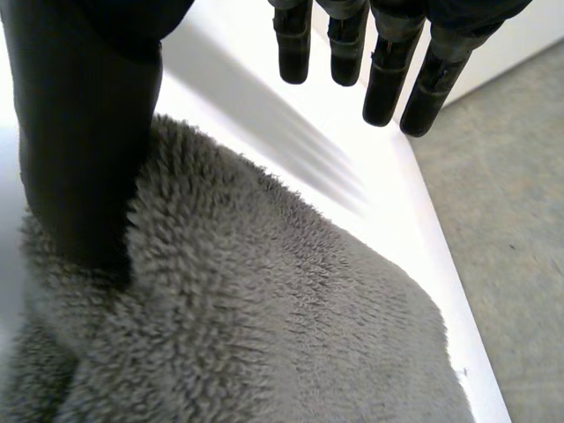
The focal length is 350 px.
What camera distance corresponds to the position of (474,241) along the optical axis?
2.125 feet

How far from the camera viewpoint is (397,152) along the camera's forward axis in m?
0.695

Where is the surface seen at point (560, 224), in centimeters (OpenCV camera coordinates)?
(46.3, 2.6, 56.6)

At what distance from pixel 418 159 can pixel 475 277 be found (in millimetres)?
296

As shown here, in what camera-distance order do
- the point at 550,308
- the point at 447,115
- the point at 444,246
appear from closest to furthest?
the point at 550,308
the point at 444,246
the point at 447,115

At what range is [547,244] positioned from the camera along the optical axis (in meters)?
0.566

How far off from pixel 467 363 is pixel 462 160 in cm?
41.5

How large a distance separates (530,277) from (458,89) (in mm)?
423

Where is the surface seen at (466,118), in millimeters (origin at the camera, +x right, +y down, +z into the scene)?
(412, -198, 756)

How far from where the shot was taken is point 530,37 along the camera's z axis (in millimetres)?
676

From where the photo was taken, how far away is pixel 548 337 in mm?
521

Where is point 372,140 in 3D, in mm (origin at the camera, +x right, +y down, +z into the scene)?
(157, -114, 583)

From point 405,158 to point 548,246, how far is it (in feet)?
0.962

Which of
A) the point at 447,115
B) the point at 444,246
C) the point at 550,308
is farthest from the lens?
the point at 447,115

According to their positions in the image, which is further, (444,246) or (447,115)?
(447,115)

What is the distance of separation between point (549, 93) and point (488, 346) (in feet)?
1.595

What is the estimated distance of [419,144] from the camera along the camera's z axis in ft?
2.673

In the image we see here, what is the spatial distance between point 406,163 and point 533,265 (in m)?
0.286

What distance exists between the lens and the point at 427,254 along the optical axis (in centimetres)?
57.1

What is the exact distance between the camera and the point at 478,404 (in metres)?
0.451

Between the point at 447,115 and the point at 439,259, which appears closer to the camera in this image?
the point at 439,259

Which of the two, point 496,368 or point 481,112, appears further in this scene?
point 481,112

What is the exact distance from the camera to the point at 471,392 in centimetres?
45.2
